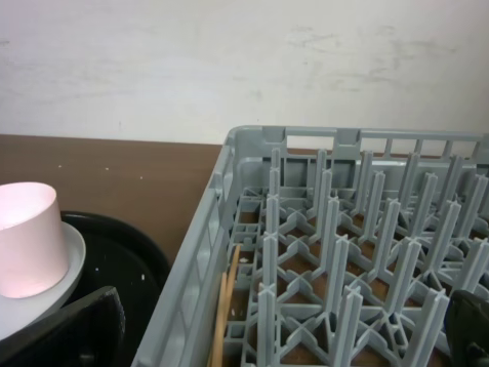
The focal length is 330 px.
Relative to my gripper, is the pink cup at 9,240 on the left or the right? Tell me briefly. From what I can see, left.
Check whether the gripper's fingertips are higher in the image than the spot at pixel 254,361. Yes.
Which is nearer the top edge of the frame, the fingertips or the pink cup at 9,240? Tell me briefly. The pink cup at 9,240 is closer to the top edge than the fingertips.
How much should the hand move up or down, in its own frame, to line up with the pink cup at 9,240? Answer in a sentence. Move 8cm down.
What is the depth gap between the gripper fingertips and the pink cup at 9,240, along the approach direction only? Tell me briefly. Looks like 14cm.
